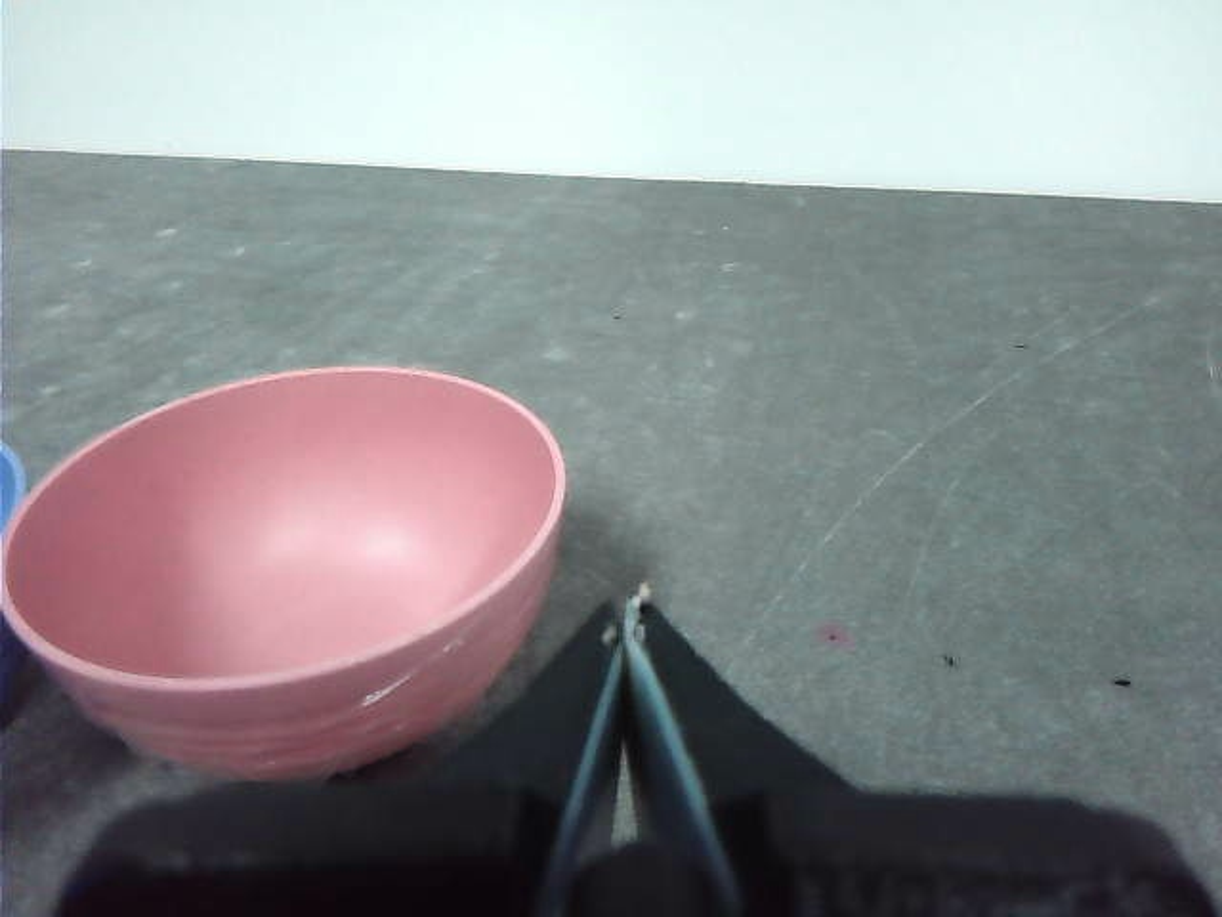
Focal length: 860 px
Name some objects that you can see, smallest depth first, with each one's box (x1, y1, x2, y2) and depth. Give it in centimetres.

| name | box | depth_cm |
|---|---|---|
| blue bowl | [0, 443, 27, 709] | 26.9 |
| pink bowl | [4, 369, 565, 779] | 31.7 |

